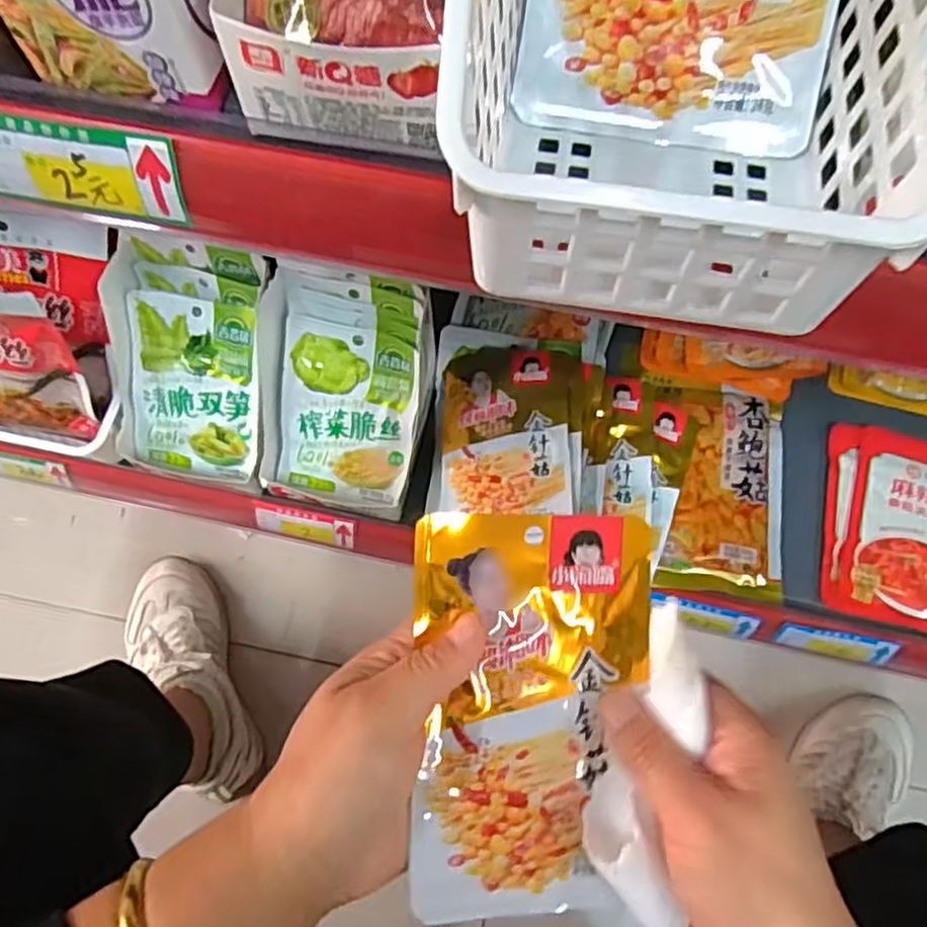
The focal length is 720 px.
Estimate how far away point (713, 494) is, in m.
0.587
